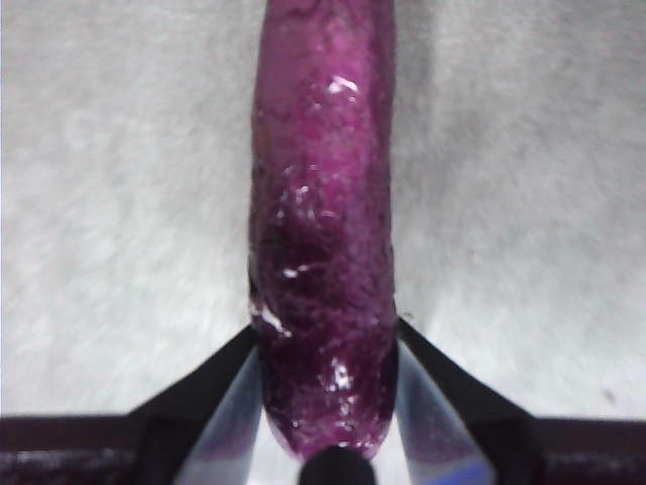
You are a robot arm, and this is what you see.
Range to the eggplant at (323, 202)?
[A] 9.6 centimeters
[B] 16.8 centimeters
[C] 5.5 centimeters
A
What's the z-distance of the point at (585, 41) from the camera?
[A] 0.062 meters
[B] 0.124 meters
B
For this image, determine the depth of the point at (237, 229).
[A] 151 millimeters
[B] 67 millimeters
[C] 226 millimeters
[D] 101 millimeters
A
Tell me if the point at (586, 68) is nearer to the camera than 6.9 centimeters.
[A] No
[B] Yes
A
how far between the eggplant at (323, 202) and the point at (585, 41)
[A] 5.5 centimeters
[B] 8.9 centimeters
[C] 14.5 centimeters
B
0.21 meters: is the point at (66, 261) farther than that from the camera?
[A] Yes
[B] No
B
